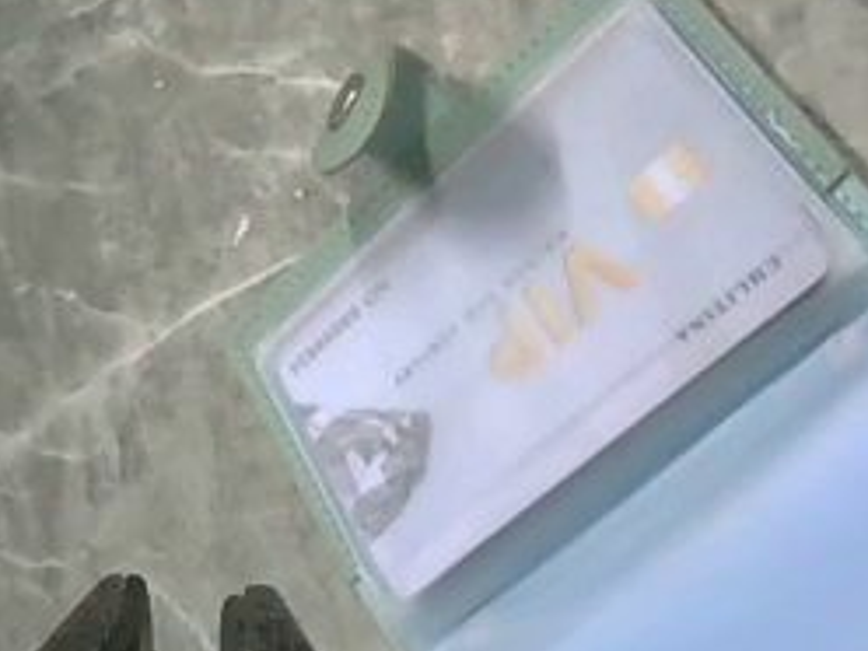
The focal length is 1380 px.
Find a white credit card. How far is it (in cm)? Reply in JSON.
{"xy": [596, 253], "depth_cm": 21.5}
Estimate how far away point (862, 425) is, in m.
0.188
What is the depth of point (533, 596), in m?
0.218
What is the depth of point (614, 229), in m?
0.213
